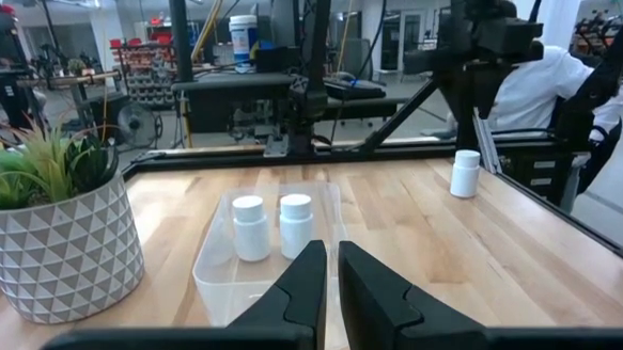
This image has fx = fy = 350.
vertical end effector jog to the basket @ 213,268 in wrist frame ... Down: 5.3 in.
the basket @ 213,268 L/R of the gripper ... Left.
fingers to the basket @ 213,268 forward along the gripper's axis ... 8.3 in.
